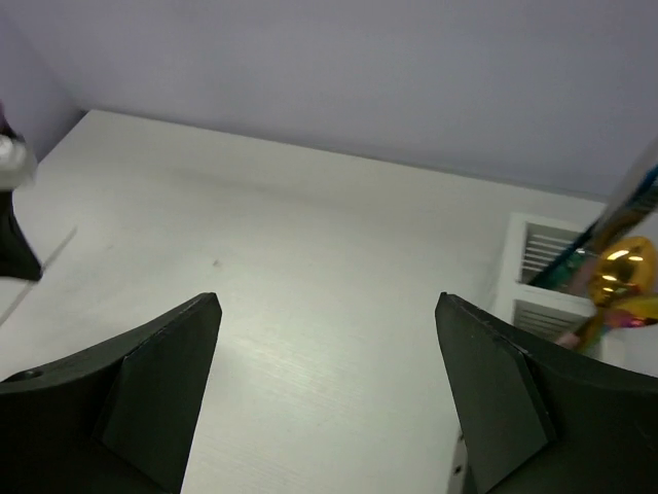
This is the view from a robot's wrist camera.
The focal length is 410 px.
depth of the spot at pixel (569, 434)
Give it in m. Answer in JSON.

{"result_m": 0.066}

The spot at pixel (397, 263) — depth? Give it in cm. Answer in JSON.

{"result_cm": 55.6}

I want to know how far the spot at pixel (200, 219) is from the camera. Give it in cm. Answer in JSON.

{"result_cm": 65.4}

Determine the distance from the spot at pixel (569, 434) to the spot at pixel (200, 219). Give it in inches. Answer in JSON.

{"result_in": 25.2}

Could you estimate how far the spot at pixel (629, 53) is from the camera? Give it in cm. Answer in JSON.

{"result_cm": 42.5}

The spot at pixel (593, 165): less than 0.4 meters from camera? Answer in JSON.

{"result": false}

